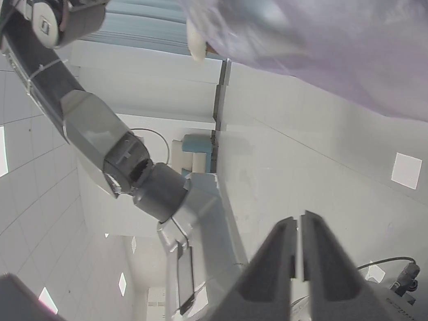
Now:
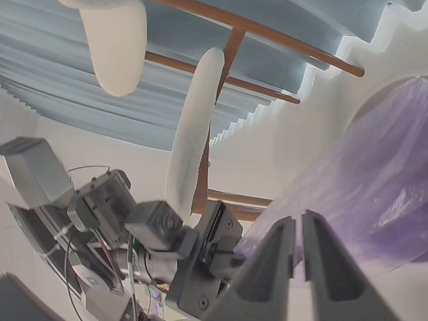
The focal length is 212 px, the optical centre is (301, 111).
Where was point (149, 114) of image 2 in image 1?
[180, 10]
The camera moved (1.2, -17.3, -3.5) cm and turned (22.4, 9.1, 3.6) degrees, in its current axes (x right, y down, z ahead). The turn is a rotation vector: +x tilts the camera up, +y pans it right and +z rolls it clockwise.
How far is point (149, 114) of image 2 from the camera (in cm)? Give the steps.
Same point in image 1: (180, 10)
Lens distortion: too large to triangulate
Depth ~ 146.4 cm
